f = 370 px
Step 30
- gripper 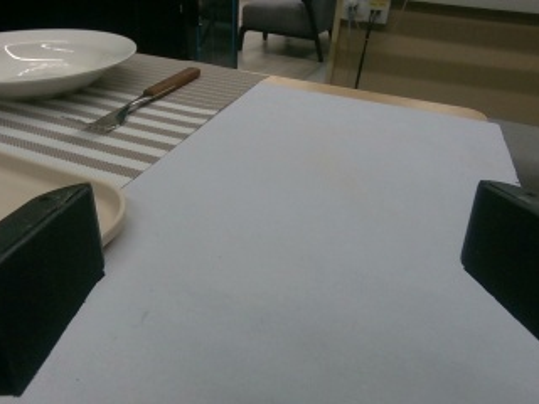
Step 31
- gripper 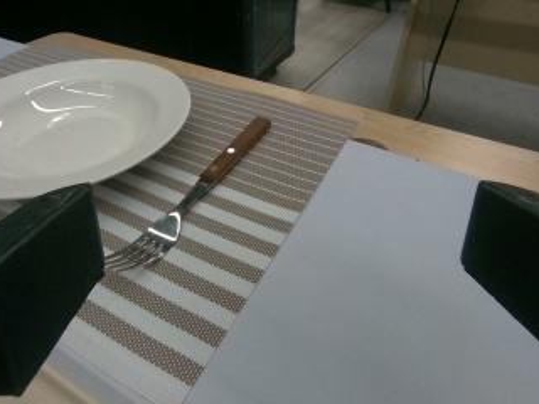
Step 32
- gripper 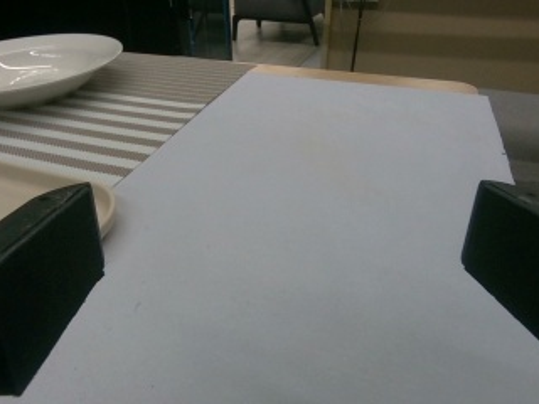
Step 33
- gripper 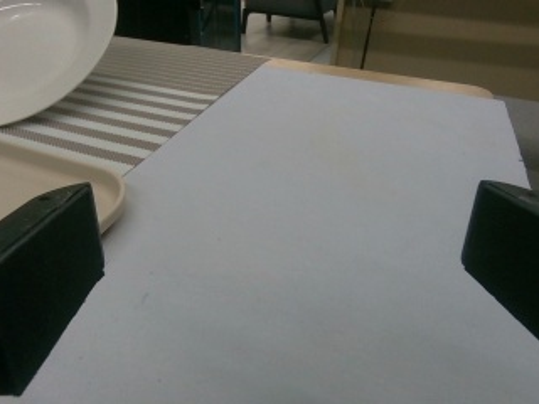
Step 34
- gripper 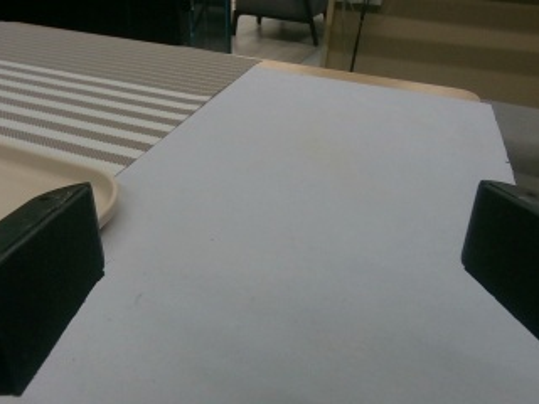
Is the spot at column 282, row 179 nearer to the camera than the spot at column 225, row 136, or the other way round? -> Closer: the spot at column 282, row 179
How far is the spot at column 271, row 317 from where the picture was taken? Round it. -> 0.16 metres.
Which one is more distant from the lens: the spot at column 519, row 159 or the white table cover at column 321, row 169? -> The spot at column 519, row 159 is further away.
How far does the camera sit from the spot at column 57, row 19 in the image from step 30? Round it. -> 1.07 metres or so.
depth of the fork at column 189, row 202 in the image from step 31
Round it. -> Roughly 0.27 metres.
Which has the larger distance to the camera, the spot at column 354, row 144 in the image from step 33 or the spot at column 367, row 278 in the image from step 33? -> The spot at column 354, row 144 in the image from step 33 is more distant.
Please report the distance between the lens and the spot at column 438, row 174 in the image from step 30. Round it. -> About 0.28 metres from the camera.
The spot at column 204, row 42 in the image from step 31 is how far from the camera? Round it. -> It's 1.43 metres away.
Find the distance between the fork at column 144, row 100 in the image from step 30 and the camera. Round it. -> Depth: 0.36 metres.
